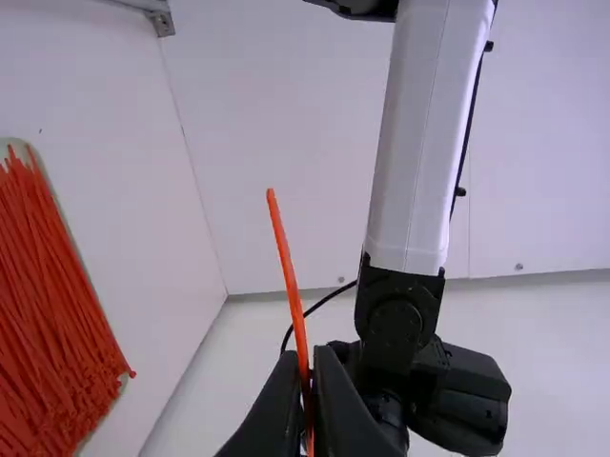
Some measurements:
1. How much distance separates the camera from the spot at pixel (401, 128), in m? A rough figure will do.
Around 0.24 m.
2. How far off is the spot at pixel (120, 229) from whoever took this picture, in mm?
About 581 mm from the camera.
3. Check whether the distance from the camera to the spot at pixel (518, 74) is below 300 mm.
no
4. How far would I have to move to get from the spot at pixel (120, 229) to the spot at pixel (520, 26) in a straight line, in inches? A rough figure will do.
Around 31 in, point to point.
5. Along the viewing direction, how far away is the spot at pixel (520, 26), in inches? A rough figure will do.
Maybe 26 in.
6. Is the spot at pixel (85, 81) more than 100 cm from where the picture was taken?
no
